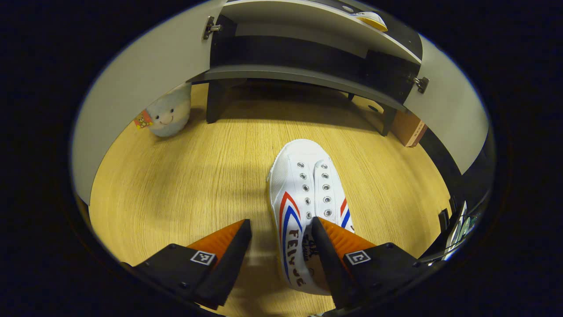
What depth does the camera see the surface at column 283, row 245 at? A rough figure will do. 0.11 metres
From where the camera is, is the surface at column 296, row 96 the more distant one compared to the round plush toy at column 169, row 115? yes
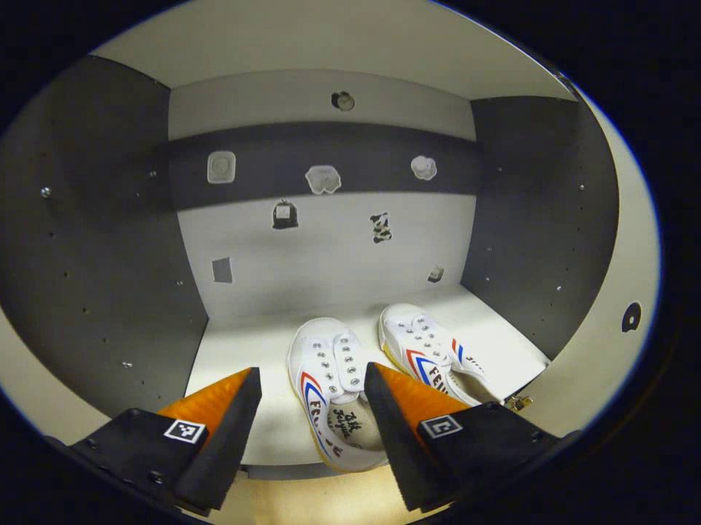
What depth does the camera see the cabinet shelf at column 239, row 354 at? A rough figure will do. 0.28 metres
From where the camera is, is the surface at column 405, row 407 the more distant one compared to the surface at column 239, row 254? no
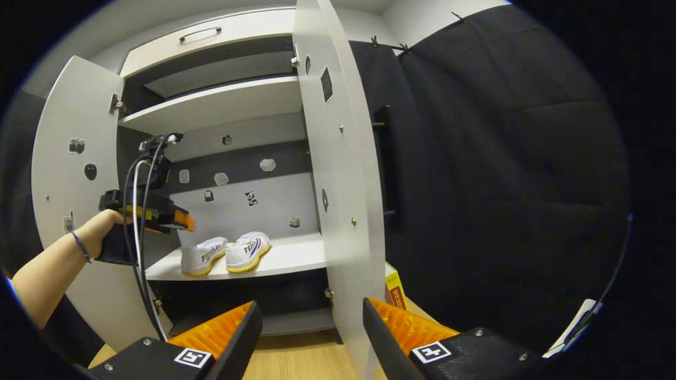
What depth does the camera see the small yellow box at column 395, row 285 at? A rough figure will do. 0.49 metres
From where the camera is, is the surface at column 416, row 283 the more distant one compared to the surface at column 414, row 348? yes
